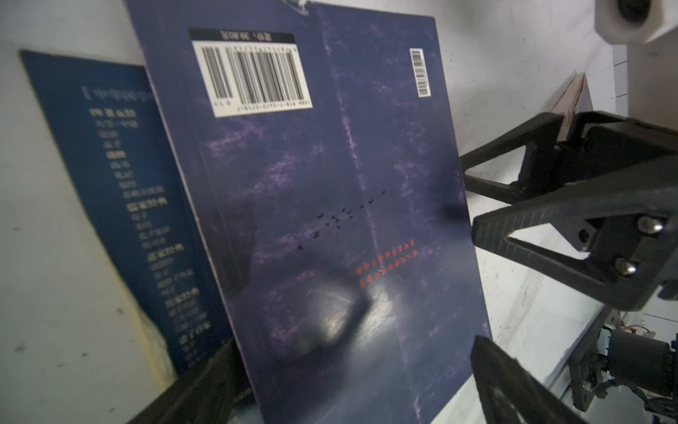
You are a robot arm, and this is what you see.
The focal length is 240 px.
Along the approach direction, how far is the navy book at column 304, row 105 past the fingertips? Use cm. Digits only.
4.4

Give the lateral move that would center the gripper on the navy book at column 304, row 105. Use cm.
left 1.9

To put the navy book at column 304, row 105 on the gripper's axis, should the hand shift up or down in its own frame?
up

